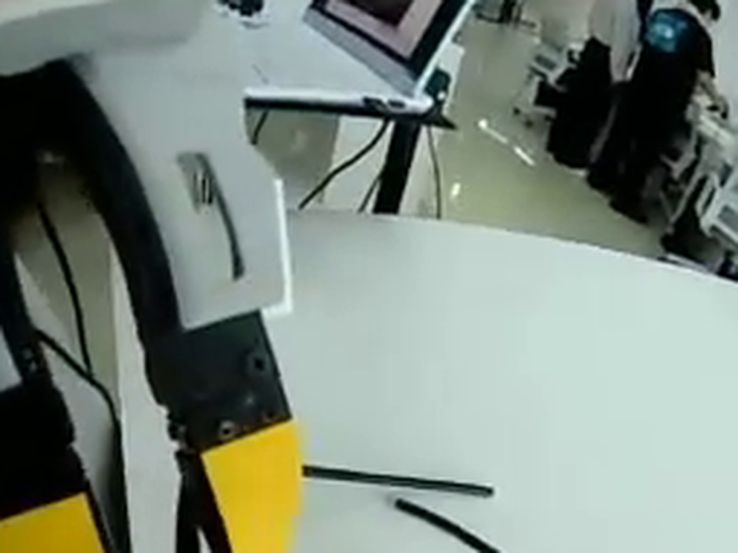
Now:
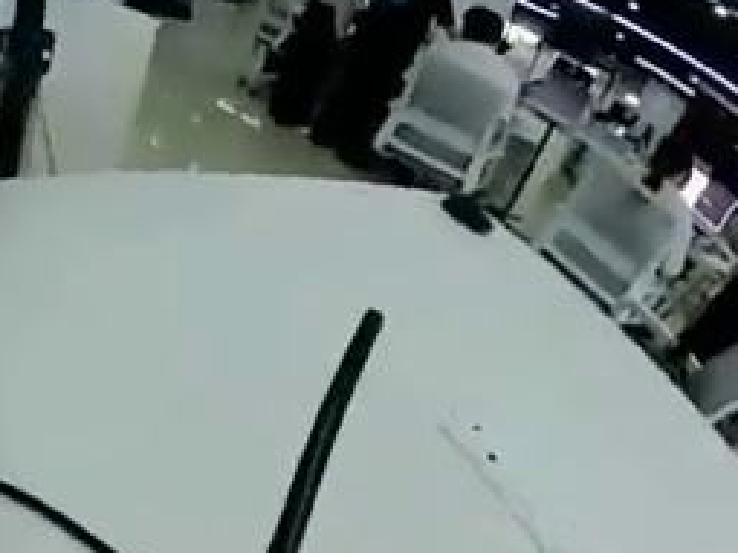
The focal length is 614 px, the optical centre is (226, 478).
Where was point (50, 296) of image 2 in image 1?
[490, 360]
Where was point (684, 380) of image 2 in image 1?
out of view
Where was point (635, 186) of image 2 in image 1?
out of view
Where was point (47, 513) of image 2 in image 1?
out of view
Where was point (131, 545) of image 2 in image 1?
out of view
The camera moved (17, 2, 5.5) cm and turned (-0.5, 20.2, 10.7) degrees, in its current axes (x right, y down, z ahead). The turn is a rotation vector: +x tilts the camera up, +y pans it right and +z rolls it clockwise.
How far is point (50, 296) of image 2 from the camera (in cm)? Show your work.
Match in image 1: (490, 360)
Lens distortion: too large to triangulate
Estimated depth ≈ 48.1 cm
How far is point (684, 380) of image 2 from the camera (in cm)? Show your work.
Match in image 1: out of view, so can't triangulate
Estimated depth ≈ 110.6 cm
